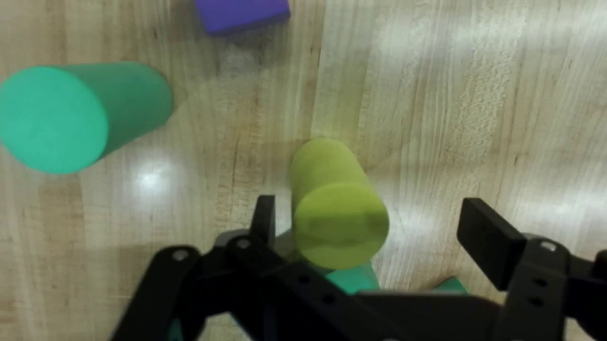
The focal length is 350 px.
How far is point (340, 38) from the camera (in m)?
0.186
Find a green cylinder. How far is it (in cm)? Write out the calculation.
Pixel: (51, 118)
Edges: (83, 64), (89, 166)
Apparent size = √((89 - 83)² + (166 - 64)²) = 102 px
Actual size ≈ 3.8 cm
Depth = focal length × actual size / apparent size = 350 × 3.8 / 102 = 13.0 cm
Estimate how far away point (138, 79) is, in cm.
15.7
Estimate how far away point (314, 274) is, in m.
0.092
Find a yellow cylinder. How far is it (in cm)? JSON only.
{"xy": [338, 222], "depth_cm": 13.3}
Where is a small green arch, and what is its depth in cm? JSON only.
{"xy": [355, 278], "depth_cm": 19.0}
